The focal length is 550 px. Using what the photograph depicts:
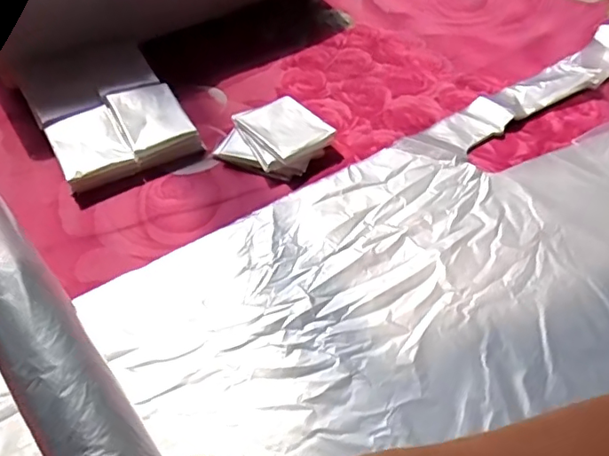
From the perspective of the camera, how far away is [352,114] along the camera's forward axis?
0.550m

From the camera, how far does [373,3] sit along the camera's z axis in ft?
2.204

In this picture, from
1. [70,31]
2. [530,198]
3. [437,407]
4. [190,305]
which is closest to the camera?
[437,407]

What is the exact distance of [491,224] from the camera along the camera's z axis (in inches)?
18.22

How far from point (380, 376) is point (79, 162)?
0.319 meters

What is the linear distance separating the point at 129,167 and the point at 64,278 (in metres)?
0.120

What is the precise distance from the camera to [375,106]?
560 mm

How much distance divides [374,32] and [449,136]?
187mm

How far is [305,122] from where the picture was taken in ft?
1.676

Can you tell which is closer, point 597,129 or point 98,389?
point 98,389

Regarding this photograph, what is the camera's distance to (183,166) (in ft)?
1.708

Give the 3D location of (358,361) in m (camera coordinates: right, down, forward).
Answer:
(0.039, 0.096, 0.394)

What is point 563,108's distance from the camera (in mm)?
546

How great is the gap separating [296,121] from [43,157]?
24.7 cm

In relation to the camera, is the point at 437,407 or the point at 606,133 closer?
the point at 437,407

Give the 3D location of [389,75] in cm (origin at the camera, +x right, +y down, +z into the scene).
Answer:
(9.1, -16.3, 58.9)

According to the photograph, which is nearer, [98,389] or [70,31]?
[98,389]

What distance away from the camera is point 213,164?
51.9 cm

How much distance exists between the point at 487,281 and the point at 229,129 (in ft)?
0.921

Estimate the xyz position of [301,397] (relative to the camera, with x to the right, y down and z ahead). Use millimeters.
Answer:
(-2, 117, 380)

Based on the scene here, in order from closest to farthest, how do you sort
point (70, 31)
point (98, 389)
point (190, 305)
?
point (98, 389) < point (190, 305) < point (70, 31)

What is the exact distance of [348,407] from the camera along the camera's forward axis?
1.225 feet

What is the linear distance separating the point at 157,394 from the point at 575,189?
0.382m
